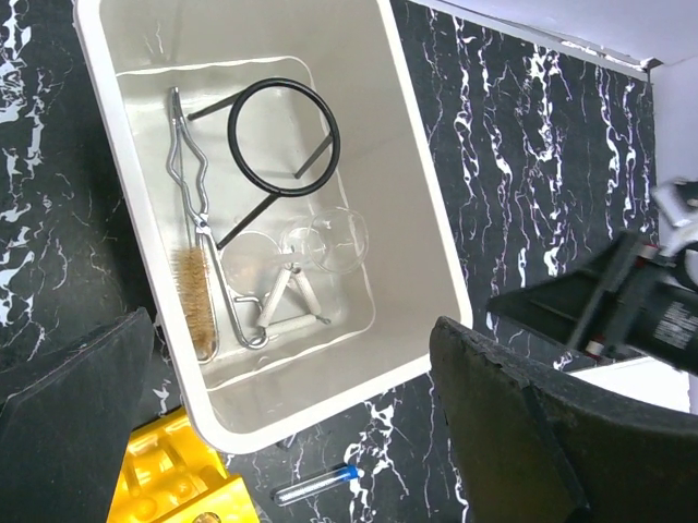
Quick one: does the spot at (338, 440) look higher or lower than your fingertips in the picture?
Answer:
Lower.
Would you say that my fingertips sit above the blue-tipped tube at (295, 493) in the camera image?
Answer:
Yes.
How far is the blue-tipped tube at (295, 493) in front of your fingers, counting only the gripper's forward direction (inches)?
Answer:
1.3
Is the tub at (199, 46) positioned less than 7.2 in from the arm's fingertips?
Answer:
No.
